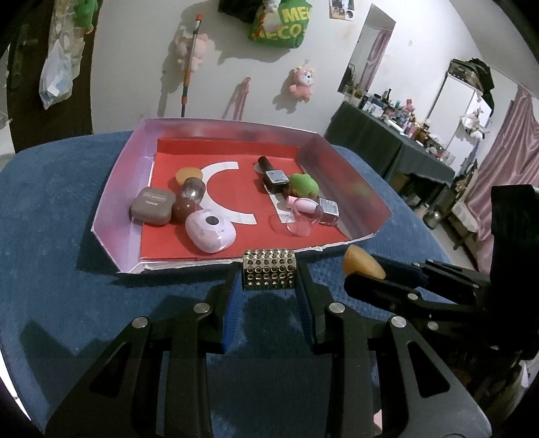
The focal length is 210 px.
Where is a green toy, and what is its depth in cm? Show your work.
Position in the image: (304, 186)
Opposite edges: (289, 185), (318, 186)
Span in the image = sqrt((318 - 289)**2 + (186 - 185)**2) = 29 px
Physical span ~ 4.1 cm
Distance from the camera = focal length * physical span / span in the image = 210 * 4.1 / 29 = 29.7 cm
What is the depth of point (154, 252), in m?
0.182
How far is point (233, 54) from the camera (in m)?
0.980
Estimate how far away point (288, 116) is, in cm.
141.6
